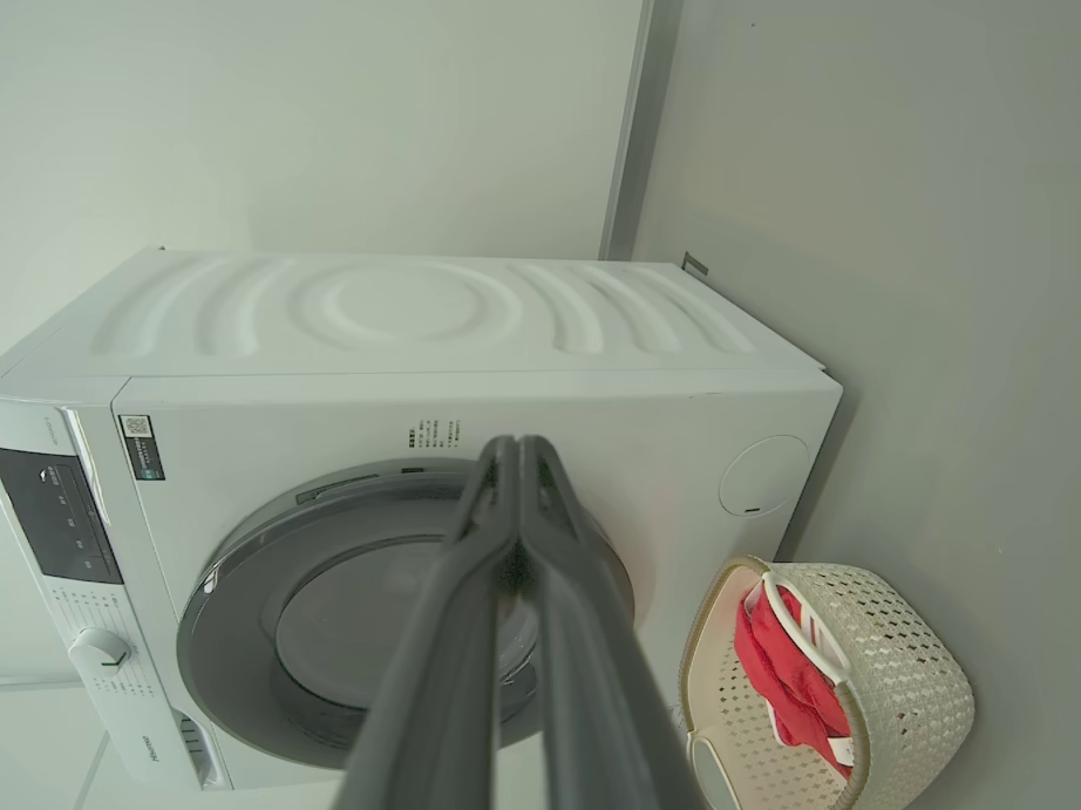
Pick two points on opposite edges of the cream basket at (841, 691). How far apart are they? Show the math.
True size ~ 27.9 cm
Opposite edges: (681, 691), (970, 691)
Apparent size = 970 - 681 = 289 px
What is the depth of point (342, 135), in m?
0.853
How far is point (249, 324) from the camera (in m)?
0.511
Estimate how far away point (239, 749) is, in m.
0.633
